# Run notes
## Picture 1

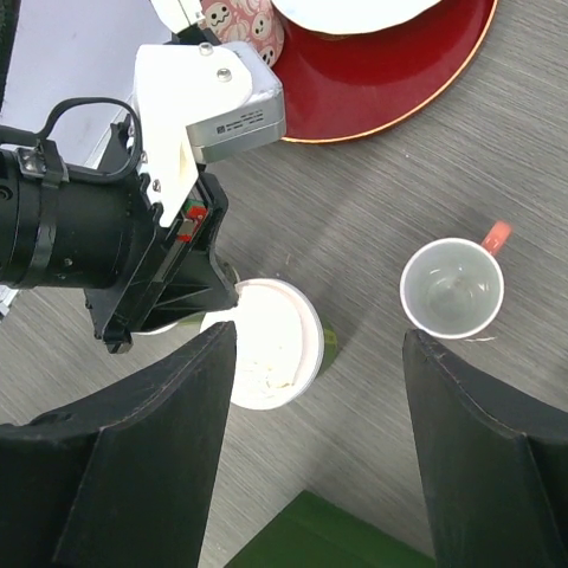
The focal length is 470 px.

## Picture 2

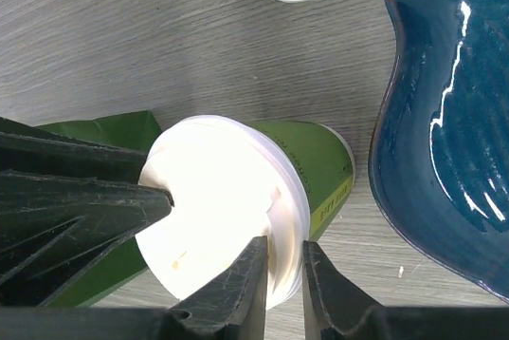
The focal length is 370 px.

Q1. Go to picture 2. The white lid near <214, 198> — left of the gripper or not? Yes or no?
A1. yes

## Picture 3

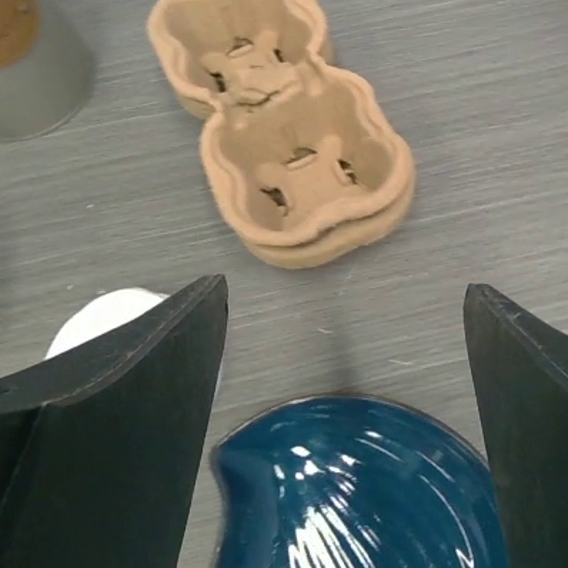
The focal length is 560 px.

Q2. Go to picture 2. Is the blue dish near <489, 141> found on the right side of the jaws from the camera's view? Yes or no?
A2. yes

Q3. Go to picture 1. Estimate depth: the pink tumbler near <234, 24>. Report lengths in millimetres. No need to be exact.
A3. 390 mm

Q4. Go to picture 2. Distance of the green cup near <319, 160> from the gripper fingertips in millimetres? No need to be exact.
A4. 51 mm

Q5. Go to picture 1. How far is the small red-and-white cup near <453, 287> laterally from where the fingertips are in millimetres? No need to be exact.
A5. right 110 mm

